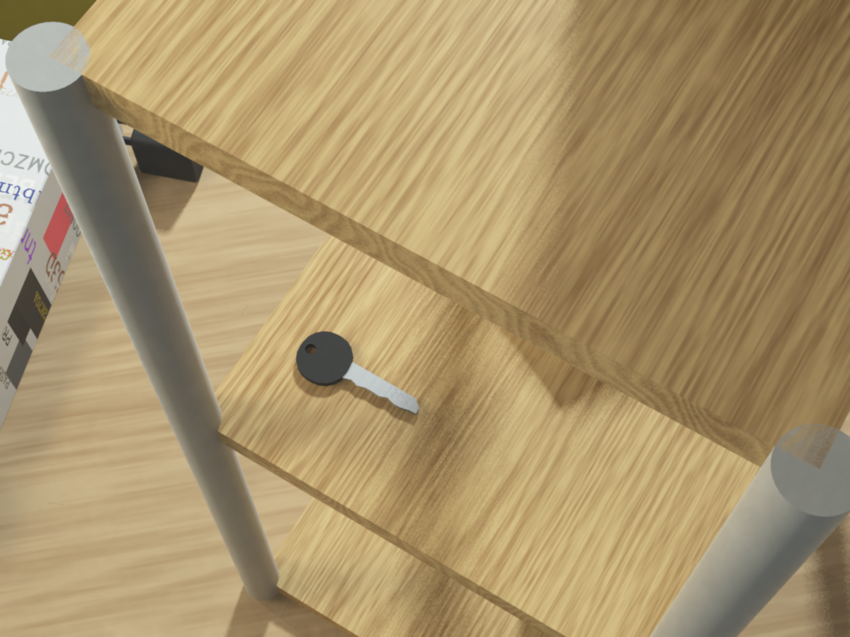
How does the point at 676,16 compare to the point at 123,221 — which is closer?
the point at 676,16

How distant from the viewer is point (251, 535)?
0.601 meters

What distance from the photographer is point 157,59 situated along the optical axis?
0.300 meters

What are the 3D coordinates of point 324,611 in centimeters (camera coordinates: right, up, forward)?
(-4.9, -14.3, 68.0)

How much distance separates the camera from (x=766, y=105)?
29.5 cm

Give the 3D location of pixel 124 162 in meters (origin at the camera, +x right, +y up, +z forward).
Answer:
(-0.072, 0.038, 0.335)

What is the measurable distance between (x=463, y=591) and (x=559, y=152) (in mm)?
429

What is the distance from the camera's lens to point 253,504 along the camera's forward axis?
587 mm

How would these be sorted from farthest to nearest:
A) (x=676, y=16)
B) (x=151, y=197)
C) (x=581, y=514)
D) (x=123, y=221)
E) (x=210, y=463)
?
(x=151, y=197)
(x=210, y=463)
(x=581, y=514)
(x=123, y=221)
(x=676, y=16)

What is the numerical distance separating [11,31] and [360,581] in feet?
2.703

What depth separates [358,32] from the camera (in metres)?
0.303

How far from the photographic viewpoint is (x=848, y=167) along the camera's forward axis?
28.8 cm

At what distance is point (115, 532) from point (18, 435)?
0.077 metres

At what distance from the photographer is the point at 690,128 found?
0.959ft

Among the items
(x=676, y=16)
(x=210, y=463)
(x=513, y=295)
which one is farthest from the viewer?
(x=210, y=463)

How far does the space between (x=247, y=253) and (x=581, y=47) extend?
1.628 ft

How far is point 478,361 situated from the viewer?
0.503 metres

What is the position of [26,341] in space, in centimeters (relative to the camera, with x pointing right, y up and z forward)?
(-21.2, -1.2, 74.1)

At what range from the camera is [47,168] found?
2.362ft

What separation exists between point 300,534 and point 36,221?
211mm

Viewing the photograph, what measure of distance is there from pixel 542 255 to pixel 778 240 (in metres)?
0.048

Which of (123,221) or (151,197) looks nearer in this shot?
(123,221)

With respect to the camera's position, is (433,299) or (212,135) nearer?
(212,135)
